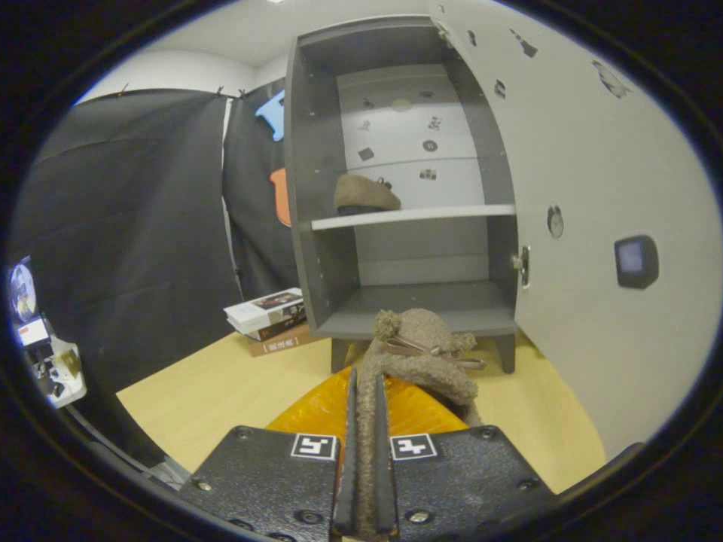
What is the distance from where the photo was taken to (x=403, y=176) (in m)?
0.578

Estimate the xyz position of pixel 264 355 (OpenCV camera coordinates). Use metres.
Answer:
(-0.243, 0.243, 0.540)

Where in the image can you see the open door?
(599, 225)

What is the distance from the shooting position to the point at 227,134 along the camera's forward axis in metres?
0.869

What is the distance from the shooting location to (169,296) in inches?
27.42

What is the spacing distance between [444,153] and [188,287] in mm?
1025

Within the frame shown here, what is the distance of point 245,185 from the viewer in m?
0.902

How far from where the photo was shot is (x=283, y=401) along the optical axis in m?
0.360

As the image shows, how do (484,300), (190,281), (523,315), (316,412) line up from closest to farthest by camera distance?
(316,412) → (523,315) → (484,300) → (190,281)

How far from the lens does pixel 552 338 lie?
0.200 m

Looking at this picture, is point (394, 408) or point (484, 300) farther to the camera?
point (484, 300)

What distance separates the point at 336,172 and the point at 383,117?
0.862 ft

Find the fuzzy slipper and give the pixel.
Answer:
(420, 353)

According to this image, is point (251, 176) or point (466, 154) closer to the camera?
point (466, 154)

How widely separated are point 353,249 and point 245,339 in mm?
437

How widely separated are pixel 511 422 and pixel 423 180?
0.617 m

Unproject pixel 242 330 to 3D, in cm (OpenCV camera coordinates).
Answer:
(-28.8, 16.3, 52.3)

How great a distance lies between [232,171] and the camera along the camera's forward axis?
903 mm

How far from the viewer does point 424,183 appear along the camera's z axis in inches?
22.32
